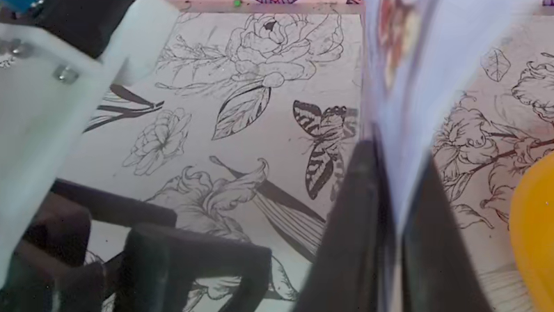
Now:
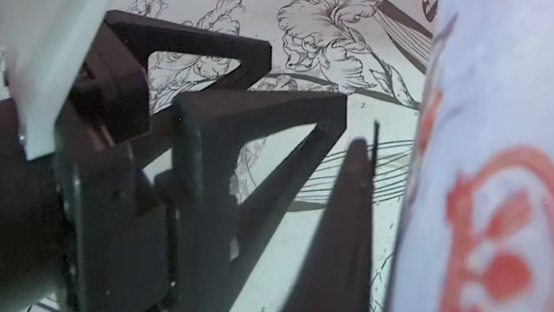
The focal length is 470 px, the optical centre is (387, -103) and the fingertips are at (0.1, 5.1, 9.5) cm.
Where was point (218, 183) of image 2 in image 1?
out of view
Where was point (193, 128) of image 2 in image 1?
[160, 249]
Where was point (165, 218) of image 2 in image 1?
out of view
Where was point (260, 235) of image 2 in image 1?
out of view
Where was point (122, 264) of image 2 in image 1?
out of view
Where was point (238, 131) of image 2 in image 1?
[195, 262]
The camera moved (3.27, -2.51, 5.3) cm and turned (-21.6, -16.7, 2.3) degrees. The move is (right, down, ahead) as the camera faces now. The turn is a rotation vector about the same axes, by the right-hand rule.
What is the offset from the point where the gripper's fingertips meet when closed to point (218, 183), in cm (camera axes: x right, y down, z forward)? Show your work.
Match in image 1: out of view, so can't triangulate
Depth ~ 13.9 cm
Right of the camera ~ -5.0 cm
Down from the camera ~ 7.9 cm
Offset = (right, down, depth) - fingertips = (-5.0, 7.9, 13.9) - (0.1, 5.1, 9.5) = (-5.1, 2.8, 4.4) cm
Between the fingers? no
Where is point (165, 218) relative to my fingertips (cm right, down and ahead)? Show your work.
Match in image 1: out of view, so can't triangulate
Depth ~ 13.3 cm
Right of the camera ~ -6.3 cm
Down from the camera ~ 8.5 cm
Offset = (right, down, depth) - fingertips = (-6.3, 8.5, 13.3) - (0.1, 5.1, 9.5) = (-6.4, 3.4, 3.8) cm
Between the fingers? no
